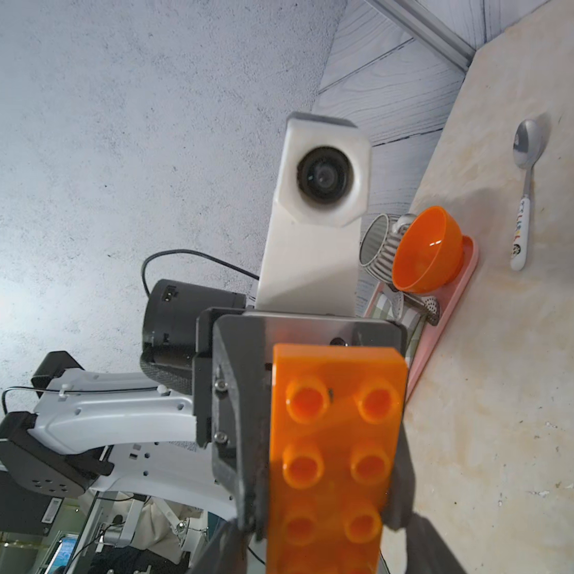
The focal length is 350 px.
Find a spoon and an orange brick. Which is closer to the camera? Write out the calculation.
Spoon: at (528, 140), depth: about 39.1 cm
Orange brick: at (340, 387), depth: about 7.8 cm
Comparison: 7.8 < 39.1
Closer: orange brick
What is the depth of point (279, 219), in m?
0.138
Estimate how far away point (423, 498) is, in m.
0.394
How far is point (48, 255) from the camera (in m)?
0.627
